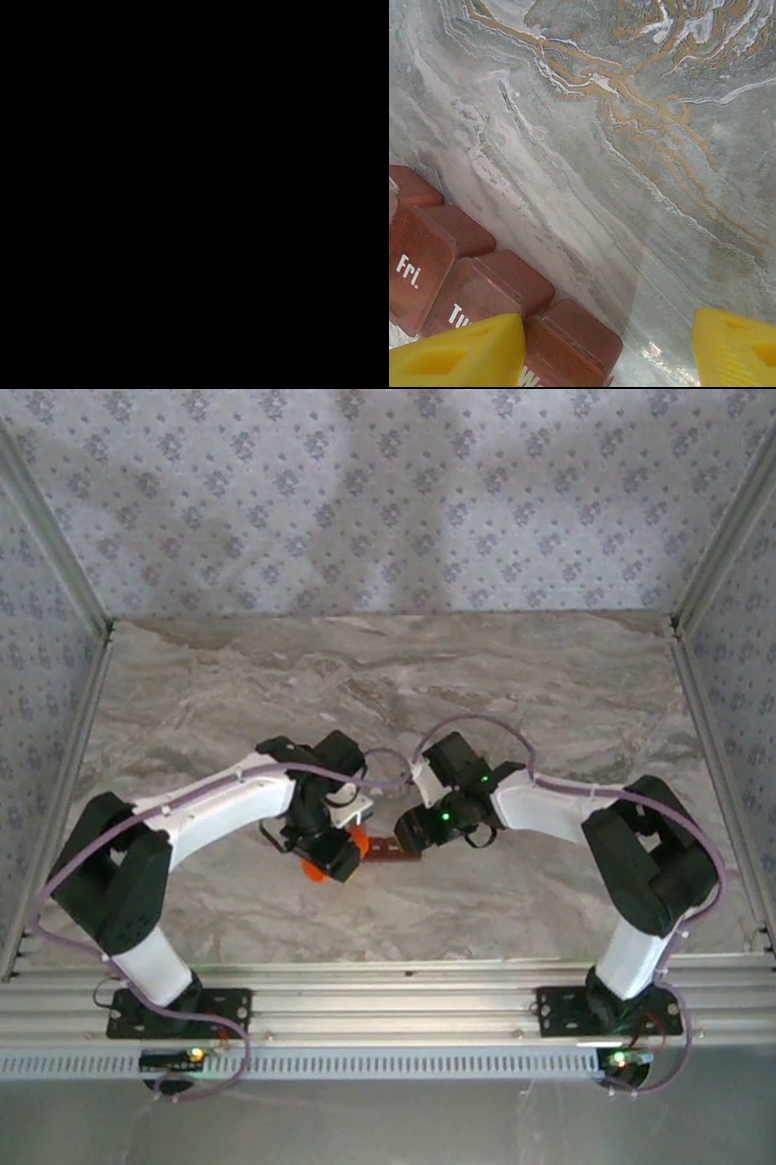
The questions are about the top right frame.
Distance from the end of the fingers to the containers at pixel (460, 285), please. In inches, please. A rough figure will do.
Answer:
2 in
